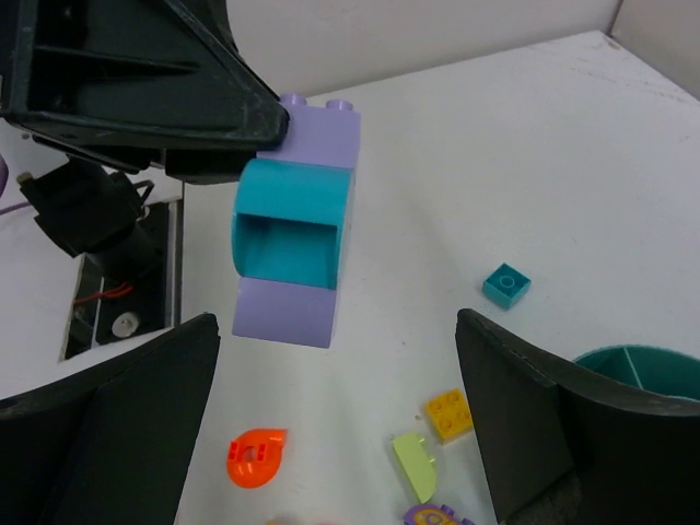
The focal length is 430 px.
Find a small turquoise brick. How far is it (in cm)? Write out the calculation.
Location: (506, 284)
Edge pixels: (493, 302), (516, 270)
Span in the image = √((516 − 493)² + (302 − 270)²) = 39 px
Physical span ≈ 3.9 cm
Distance = focal length × physical span ÷ span in the image = 430 × 3.9 ÷ 39 = 43.0 cm
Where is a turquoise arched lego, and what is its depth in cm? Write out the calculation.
Location: (290, 207)
Edge pixels: (281, 280), (297, 164)
Span in the image = √((297 − 281)² + (280 − 164)²) = 117 px
Physical span ≈ 3.6 cm
Distance = focal length × physical span ÷ span in the image = 430 × 3.6 ÷ 117 = 13.2 cm
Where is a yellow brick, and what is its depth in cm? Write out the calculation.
Location: (448, 412)
Edge pixels: (441, 396), (460, 434)
Span in the image = √((460 − 441)² + (434 − 396)²) = 42 px
Physical span ≈ 3.2 cm
Distance = focal length × physical span ÷ span in the image = 430 × 3.2 ÷ 42 = 32.8 cm
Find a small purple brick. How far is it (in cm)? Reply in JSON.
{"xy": [322, 137], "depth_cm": 13.8}
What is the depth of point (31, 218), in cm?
59.3
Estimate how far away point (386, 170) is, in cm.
55.9
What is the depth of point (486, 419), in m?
0.116
